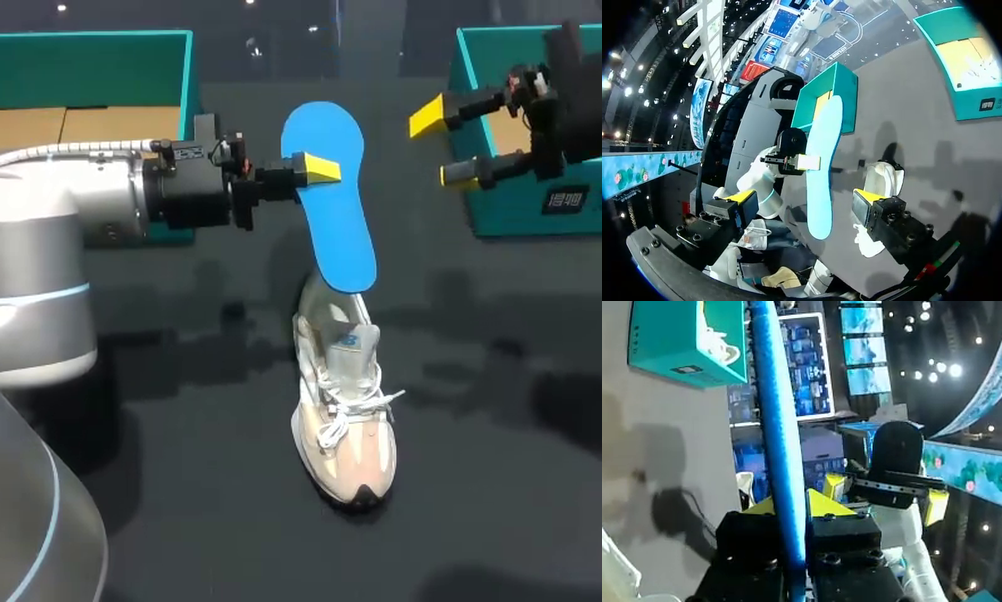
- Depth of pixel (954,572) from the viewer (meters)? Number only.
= 4.72
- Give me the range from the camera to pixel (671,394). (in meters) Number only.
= 0.47
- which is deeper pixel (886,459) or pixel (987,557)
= pixel (987,557)
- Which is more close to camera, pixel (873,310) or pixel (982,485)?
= pixel (982,485)
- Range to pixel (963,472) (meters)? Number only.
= 4.27
